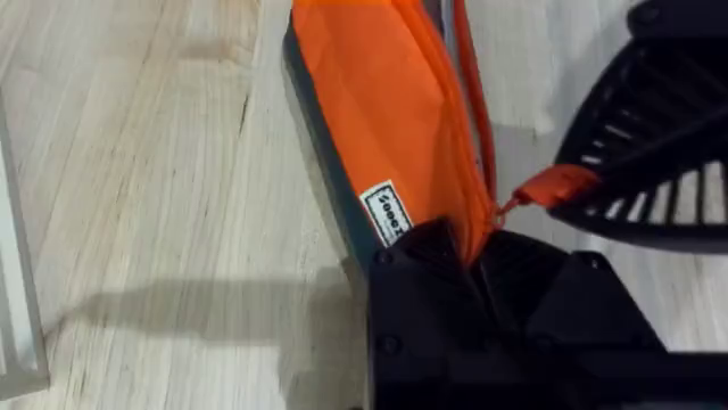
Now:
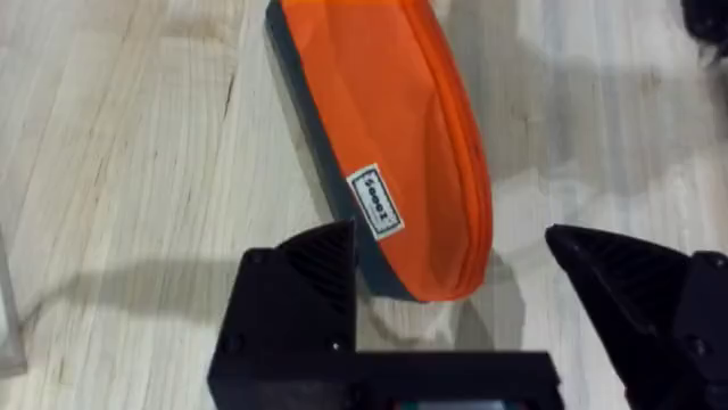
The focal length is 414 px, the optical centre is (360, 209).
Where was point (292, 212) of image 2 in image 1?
[305, 227]
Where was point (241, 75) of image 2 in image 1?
[256, 95]
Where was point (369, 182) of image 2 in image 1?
[383, 199]
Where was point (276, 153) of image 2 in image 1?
[290, 169]
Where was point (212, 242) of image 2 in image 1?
[228, 257]
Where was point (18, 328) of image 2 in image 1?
[42, 342]
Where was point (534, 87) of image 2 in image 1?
[542, 100]
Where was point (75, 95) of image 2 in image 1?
[98, 116]
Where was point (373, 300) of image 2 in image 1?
hidden
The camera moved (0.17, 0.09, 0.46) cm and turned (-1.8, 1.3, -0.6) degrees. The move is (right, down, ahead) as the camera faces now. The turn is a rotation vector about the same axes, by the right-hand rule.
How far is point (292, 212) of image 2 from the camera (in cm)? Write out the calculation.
Match in image 1: (305, 227)
Lens distortion: small
Corrected for the turn = (305, 227) rotated by (1.8, -1.3, 0.6) degrees = (295, 213)
Parallax in x = 295 - 292 = 3 px, too small to triangulate
Estimated depth ≈ 25.3 cm
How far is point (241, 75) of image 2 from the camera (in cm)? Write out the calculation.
Match in image 1: (256, 95)
Lens distortion: small
Corrected for the turn = (256, 95) rotated by (1.8, -1.3, 0.6) degrees = (246, 79)
Parallax in x = 246 - 241 = 5 px, too small to triangulate
Estimated depth ≈ 26.7 cm
